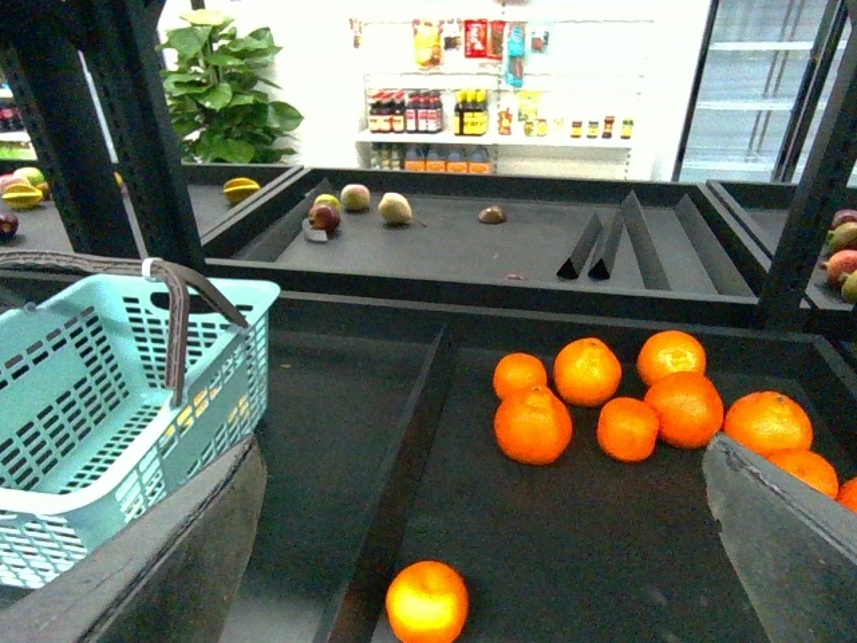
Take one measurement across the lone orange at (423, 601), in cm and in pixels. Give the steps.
True size: about 7.4 cm
Edge pixels: (386, 601), (469, 601)
Size in pixels = 469 - 386 = 83 px
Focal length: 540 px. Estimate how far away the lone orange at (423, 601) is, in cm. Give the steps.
Distance from the camera = focal length * true size / size in pixels = 540 * 7.4 / 83 = 48.1 cm
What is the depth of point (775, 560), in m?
0.081
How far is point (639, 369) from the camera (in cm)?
78.2
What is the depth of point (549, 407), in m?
0.653
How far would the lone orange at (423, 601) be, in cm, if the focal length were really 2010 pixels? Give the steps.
Distance from the camera = focal length * true size / size in pixels = 2010 * 7.4 / 83 = 179.2 cm
